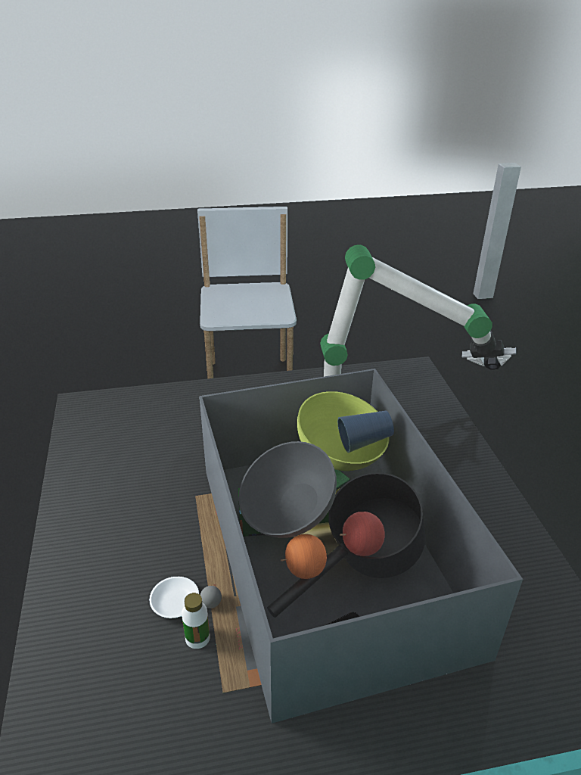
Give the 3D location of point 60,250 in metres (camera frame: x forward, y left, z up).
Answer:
(4.657, 1.666, 0.988)

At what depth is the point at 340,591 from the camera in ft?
4.02

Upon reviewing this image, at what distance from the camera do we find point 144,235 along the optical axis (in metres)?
4.90

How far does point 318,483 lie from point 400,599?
10.73 inches

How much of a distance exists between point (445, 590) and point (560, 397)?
2313mm

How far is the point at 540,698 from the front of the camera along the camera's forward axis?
41.74 inches

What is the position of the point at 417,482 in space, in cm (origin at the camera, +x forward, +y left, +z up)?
(131.0, -25.8, -19.3)

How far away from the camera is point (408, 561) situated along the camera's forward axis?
1.16m

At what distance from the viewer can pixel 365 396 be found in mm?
1488

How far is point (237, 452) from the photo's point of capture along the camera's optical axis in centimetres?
147.6

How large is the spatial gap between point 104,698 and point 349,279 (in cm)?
96.1

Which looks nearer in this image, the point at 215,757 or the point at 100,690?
the point at 215,757

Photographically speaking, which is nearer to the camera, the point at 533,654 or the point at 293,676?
the point at 293,676

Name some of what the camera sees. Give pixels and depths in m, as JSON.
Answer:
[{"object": "pot", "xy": [395, 519], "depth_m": 1.241}, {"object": "bowl", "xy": [327, 431], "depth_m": 1.411}]

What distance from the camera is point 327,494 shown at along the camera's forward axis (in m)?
1.15

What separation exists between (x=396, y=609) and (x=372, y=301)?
128.66 inches

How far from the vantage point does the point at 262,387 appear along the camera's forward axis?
1.39 metres
